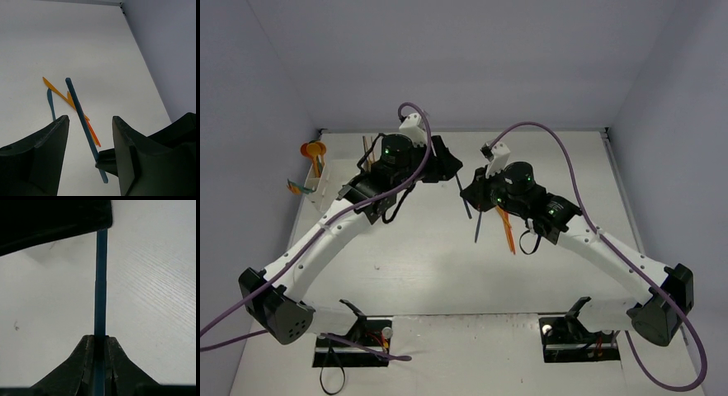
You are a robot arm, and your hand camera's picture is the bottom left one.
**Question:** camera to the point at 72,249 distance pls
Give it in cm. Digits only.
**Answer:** 50.7

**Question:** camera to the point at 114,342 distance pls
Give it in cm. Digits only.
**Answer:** 13.0

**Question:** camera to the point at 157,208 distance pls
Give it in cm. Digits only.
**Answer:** 47.1

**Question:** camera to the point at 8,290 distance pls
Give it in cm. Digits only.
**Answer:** 53.0

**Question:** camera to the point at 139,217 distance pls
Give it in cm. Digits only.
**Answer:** 47.9

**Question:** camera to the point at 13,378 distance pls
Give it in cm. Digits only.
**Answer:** 46.3

